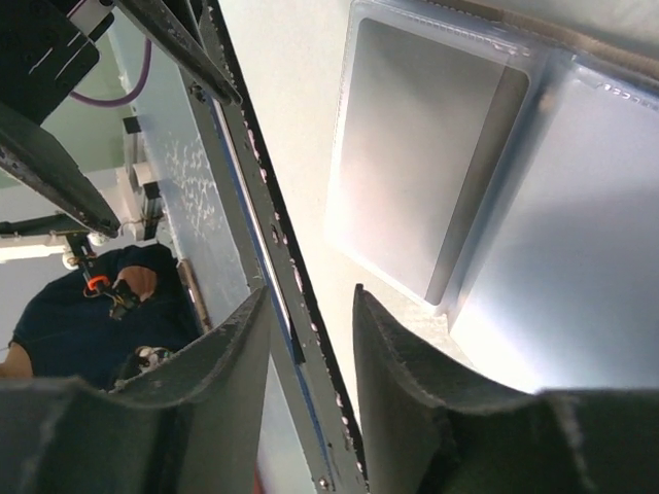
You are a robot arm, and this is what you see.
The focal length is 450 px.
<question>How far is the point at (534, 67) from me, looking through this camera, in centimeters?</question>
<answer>10.6 cm</answer>
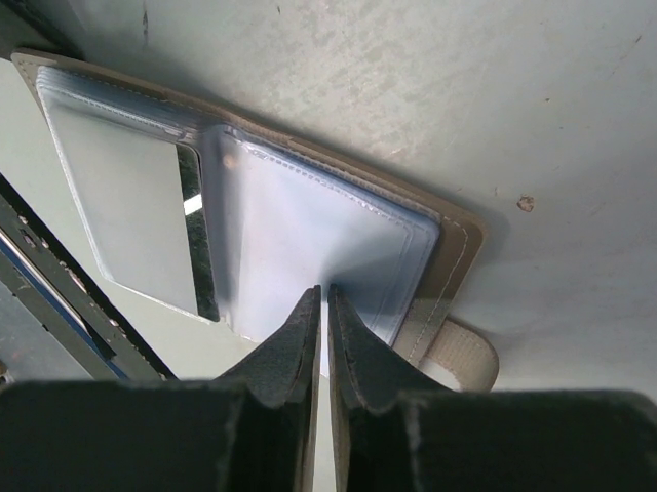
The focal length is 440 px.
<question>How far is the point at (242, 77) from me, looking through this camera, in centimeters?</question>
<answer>12.2 cm</answer>
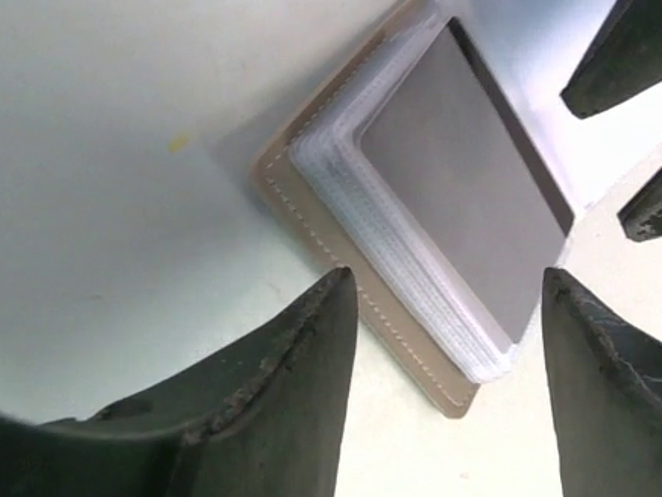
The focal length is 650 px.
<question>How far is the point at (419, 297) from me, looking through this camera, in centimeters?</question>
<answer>17.6 cm</answer>
